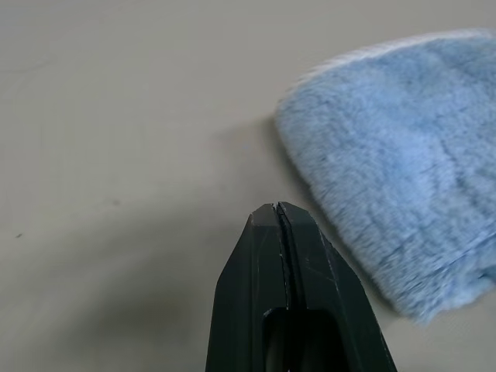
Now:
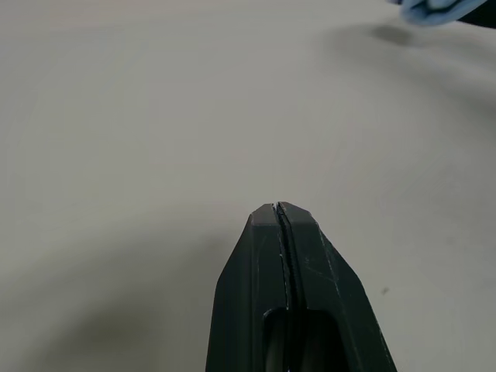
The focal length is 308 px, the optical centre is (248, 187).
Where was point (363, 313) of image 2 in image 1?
on the gripper
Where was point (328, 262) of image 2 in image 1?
on the gripper
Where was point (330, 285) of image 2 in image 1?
on the gripper
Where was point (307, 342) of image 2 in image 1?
on the gripper
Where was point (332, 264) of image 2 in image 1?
on the gripper
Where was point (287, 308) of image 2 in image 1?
on the gripper
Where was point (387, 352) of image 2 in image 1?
on the gripper
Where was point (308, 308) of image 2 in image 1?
on the gripper
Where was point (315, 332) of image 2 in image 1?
on the gripper
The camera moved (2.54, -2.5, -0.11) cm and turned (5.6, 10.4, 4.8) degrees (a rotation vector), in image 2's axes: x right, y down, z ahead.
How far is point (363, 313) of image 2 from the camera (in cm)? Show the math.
In image 1: it moves with the camera, so can't triangulate
Depth by eye ≈ 5.9 cm
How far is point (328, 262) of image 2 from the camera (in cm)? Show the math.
In image 1: it moves with the camera, so can't triangulate
Depth by eye ≈ 6.6 cm
